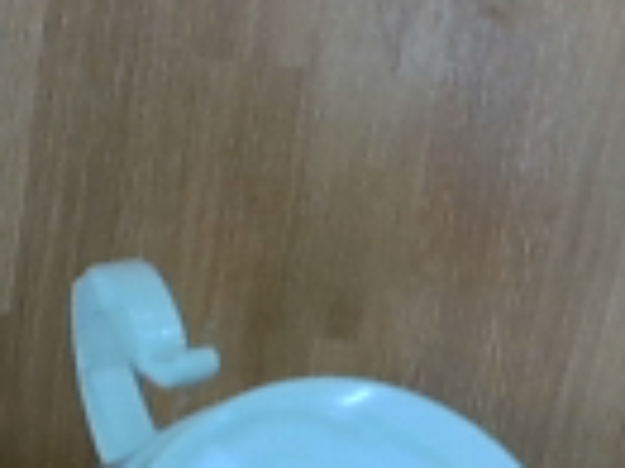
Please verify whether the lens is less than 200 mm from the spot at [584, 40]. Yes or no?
No.

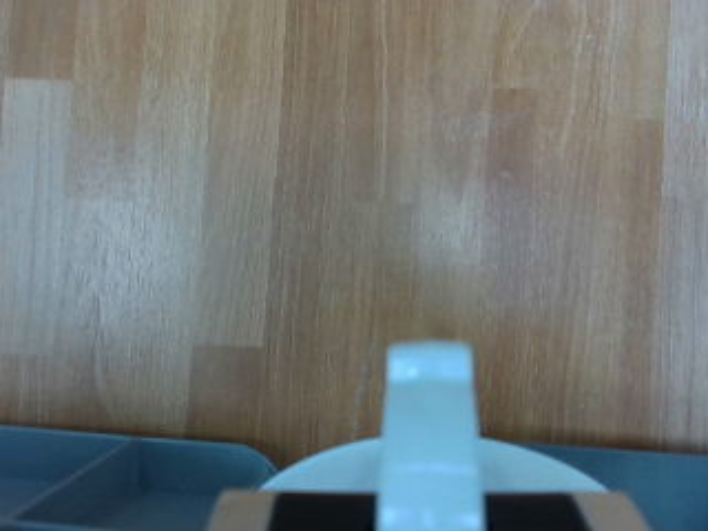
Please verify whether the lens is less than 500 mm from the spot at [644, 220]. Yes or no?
Yes.

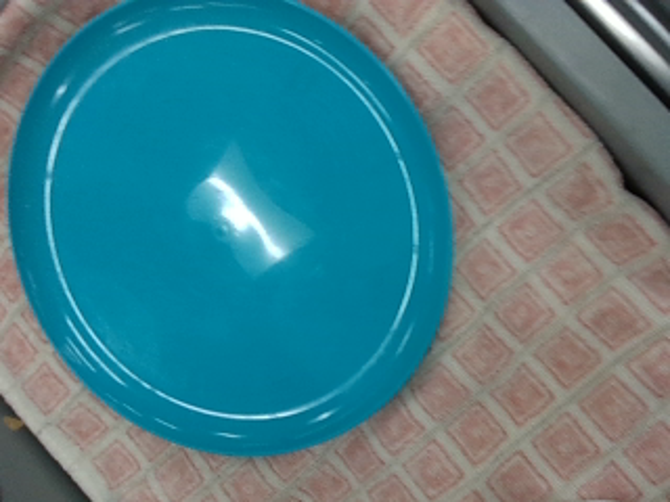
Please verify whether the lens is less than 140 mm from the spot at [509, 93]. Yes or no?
No.

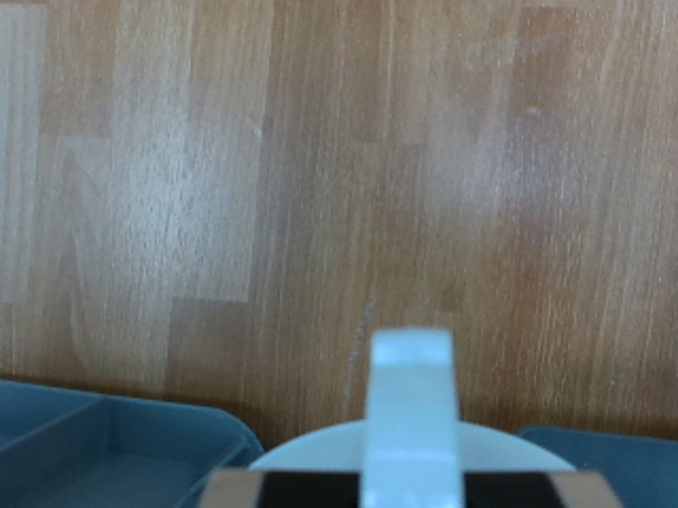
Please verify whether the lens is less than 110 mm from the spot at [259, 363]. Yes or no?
No.

